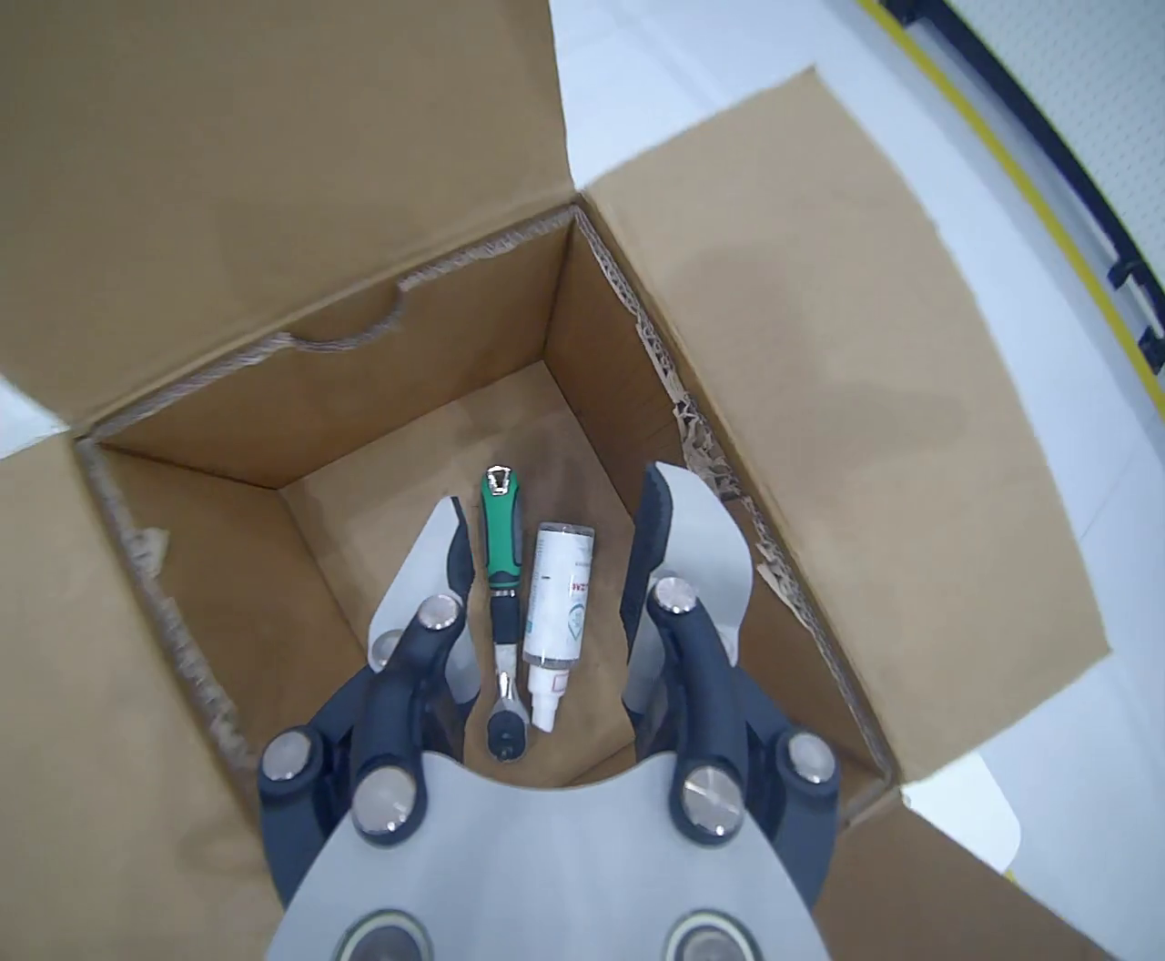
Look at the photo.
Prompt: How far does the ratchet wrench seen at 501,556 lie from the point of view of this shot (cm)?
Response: 30.7cm from the camera.

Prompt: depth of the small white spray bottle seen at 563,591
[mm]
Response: 291mm.

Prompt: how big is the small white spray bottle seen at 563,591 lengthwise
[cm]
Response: Around 13.6cm long.

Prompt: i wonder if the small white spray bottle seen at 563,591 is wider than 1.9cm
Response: yes

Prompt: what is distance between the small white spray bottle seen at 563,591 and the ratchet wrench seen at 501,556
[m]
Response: Roughly 0.051m.

